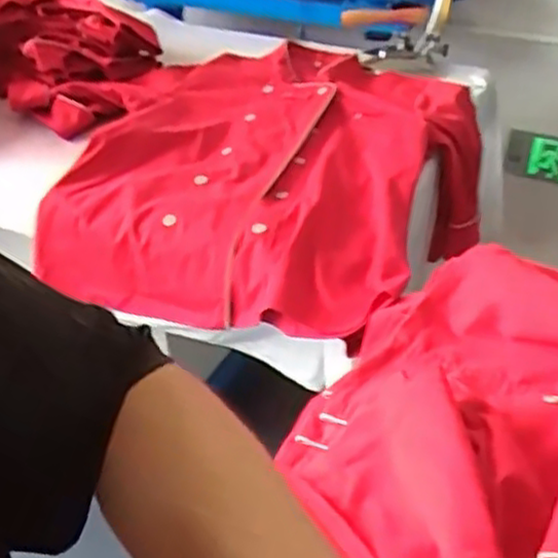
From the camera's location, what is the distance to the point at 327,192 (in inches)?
44.28

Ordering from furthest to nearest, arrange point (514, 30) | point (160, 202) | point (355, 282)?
point (514, 30), point (160, 202), point (355, 282)

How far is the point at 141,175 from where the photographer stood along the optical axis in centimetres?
117.8

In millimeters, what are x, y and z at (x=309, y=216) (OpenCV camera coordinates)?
(43, -89, 1049)

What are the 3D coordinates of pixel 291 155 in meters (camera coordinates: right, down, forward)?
(0.020, -0.199, 1.196)

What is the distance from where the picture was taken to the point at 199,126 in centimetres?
125.0

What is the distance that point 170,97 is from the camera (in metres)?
1.309

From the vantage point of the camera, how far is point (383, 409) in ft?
1.965

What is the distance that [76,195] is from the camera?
112.3cm

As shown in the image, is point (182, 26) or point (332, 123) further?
point (182, 26)

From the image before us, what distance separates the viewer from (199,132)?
1.241 meters

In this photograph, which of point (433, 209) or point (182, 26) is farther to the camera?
point (182, 26)

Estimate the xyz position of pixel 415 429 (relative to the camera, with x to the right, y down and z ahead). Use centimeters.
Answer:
(10.1, 11.0, 55.5)

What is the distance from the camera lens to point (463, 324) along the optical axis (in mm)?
746

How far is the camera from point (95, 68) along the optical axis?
1.369m

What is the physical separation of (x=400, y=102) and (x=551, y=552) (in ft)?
3.289

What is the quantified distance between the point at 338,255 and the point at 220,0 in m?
0.862

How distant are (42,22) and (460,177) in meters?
0.811

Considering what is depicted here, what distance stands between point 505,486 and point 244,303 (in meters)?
0.521

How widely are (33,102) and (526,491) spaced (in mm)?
1082

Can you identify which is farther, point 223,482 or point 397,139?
point 397,139

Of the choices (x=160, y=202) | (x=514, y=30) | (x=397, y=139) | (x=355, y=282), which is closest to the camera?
(x=355, y=282)

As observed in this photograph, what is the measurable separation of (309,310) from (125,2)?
1.097 m
